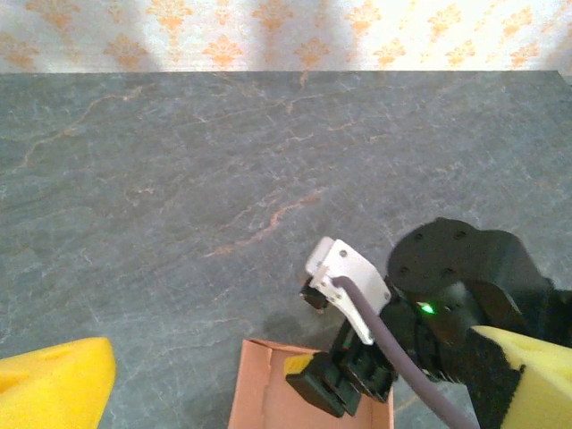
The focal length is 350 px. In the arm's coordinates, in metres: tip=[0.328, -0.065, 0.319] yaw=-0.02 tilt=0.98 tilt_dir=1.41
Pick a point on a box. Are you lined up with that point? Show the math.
Box: at (266, 404)
Going straight down, the gripper lands at: (230, 394)
Offset right in the picture ≈ 0.037 m
Offset up in the picture ≈ -0.009 m
Picture right, in the arm's axes = (cos(yaw), sin(yaw)) = (cos(-0.02), sin(-0.02)) = (1.000, -0.020)
Picture up, in the arm's axes = (-sin(yaw), cos(yaw)) = (0.020, 1.000)
Move = offset right × picture right + offset up × picture up = 0.037 × (1.000, -0.020) + (-0.009) × (0.020, 1.000) = (0.037, -0.010) m
Target = tip + move = (0.328, -0.065) + (0.037, -0.010) = (0.365, -0.075) m
Distance to move = √(0.037² + (-0.010)²) = 0.038 m
Lined up (within 0.02 m)? 0.038 ≥ 0.02, so no
